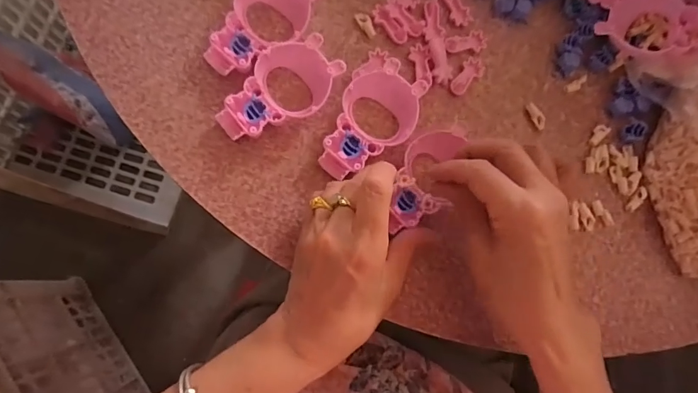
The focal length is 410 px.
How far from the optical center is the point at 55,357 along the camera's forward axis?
74.9 centimetres

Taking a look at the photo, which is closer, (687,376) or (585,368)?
(585,368)

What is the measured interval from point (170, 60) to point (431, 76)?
0.715 feet

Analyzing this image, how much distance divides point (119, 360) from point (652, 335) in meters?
0.995

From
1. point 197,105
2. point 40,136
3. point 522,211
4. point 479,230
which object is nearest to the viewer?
point 522,211

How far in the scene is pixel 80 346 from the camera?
2.747 ft

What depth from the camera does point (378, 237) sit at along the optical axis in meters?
0.247

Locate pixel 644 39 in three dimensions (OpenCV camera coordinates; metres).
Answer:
(0.272, -0.144, 0.375)

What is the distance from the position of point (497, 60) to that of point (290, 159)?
0.210m

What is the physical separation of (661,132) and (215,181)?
0.387m

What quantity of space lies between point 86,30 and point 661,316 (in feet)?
1.741

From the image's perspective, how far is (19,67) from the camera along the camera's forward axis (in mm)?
755

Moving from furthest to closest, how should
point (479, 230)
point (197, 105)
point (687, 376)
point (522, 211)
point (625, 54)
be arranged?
point (687, 376) > point (625, 54) > point (197, 105) > point (479, 230) > point (522, 211)

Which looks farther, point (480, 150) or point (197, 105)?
point (197, 105)

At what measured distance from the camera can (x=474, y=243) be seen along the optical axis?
0.878 feet

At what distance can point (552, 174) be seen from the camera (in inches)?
10.56

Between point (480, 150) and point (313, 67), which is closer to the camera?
point (480, 150)

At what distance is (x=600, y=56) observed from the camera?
0.379m

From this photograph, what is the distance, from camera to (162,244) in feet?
3.277

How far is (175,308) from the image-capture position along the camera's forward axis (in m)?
0.973

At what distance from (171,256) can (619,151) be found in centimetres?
93.8

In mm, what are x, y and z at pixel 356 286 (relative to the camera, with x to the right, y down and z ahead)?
(4, 55, 252)

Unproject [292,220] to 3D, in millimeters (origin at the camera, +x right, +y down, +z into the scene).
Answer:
(-44, 19, 321)
